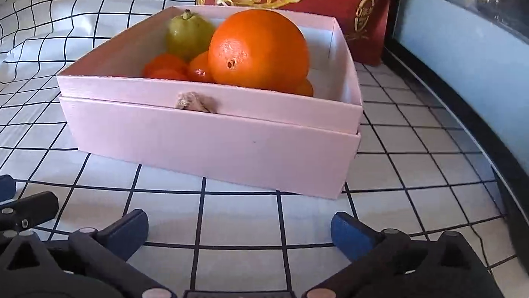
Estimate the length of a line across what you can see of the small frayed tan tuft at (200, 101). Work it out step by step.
Physical size ≈ 2.3 cm
Edges: (177, 99), (218, 104)
Size in pixels = √((218 − 177)² + (104 − 99)²) = 41 px
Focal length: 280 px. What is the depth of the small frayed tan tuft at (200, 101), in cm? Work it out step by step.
Depth = focal length × physical size ÷ size in pixels = 280 × 2.3 ÷ 41 = 15.7 cm
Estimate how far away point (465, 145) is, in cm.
21.9
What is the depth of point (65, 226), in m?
0.150
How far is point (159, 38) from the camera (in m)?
0.285
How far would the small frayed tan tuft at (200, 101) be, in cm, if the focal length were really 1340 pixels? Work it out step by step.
Depth = focal length × physical size ÷ size in pixels = 1340 × 2.3 ÷ 41 = 75.2 cm
